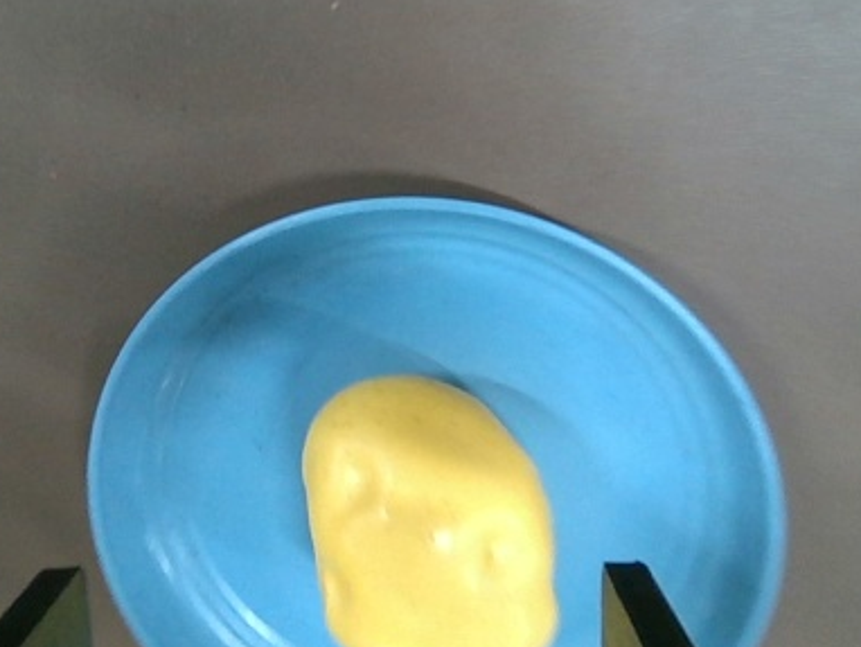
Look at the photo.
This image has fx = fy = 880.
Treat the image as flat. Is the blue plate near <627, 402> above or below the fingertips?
above
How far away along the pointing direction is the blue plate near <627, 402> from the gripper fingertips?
8.3 centimetres
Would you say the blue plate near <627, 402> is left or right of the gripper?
right
